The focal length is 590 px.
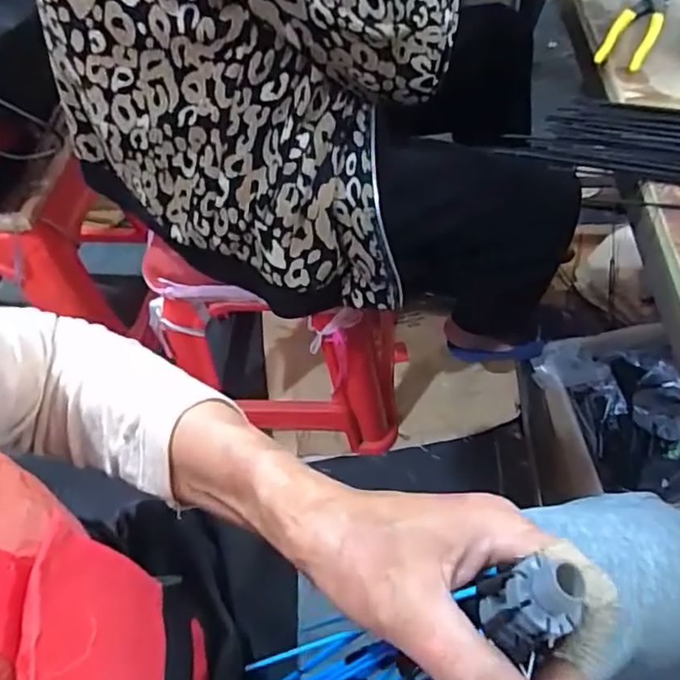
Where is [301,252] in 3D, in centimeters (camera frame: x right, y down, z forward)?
(-4.3, -10.2, 69.1)

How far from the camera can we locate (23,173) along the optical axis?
2.850 ft

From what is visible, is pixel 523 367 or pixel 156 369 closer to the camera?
pixel 156 369

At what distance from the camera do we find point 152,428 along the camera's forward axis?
317mm

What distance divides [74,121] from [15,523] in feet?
2.106

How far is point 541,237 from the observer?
621mm

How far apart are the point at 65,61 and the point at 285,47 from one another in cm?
23.4

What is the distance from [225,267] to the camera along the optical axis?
747 mm

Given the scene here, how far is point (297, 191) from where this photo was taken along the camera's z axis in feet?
2.157

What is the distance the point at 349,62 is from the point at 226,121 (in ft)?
0.469

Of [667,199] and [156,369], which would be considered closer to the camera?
[156,369]

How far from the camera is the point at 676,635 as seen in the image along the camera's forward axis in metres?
0.325

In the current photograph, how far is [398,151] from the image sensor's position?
71.6 cm

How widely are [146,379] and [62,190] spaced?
2.432ft

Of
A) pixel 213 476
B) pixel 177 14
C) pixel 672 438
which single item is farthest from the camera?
pixel 672 438

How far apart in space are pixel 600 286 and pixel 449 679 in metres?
1.229

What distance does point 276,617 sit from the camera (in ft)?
1.274

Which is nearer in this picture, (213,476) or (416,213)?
(213,476)

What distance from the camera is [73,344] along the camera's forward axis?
372mm

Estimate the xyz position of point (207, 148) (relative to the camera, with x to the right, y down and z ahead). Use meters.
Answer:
(-0.139, -0.205, 0.644)

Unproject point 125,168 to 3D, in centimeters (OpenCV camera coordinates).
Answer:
(-24.6, -20.0, 70.8)

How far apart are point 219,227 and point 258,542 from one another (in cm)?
40.3

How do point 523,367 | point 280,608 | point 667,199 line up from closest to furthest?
1. point 280,608
2. point 667,199
3. point 523,367
